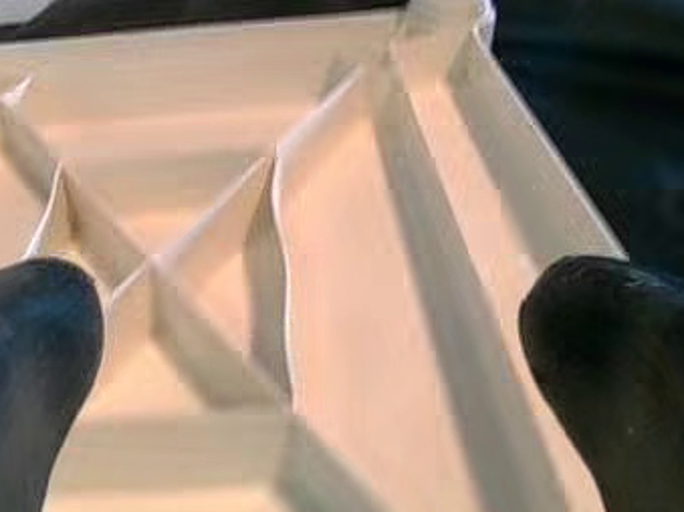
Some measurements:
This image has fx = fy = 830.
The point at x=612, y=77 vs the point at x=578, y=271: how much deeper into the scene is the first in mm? 378 millimetres.
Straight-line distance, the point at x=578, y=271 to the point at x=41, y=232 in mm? 245 millimetres.
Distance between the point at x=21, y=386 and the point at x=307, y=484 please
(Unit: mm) 137 millimetres.
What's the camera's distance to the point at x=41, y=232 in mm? 298 millimetres.
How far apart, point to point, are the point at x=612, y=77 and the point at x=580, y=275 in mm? 412 millimetres.
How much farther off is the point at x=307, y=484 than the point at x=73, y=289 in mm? 111 millimetres.
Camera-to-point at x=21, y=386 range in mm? 75 millimetres.
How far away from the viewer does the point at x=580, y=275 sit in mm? 96 millimetres.
